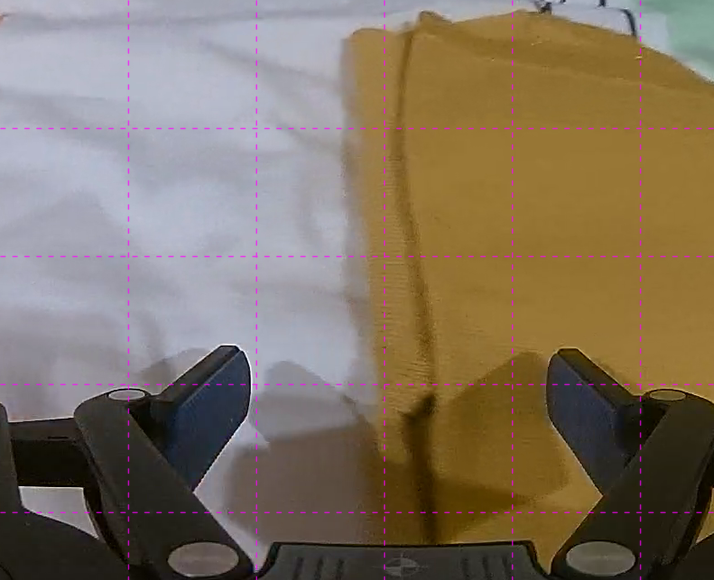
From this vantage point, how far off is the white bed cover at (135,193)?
It's about 19.4 centimetres away.
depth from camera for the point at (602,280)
It's about 17.8 centimetres away.
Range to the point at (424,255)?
The camera is 18.0 centimetres from the point at (424,255).
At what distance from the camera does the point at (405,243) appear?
Around 18.2 centimetres.
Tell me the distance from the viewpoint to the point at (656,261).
18.2 centimetres.
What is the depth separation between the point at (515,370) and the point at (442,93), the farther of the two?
The gap is 5.3 centimetres.
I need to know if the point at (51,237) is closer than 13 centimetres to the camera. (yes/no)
no
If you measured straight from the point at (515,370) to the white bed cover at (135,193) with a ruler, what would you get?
Around 12.1 centimetres, point to point.
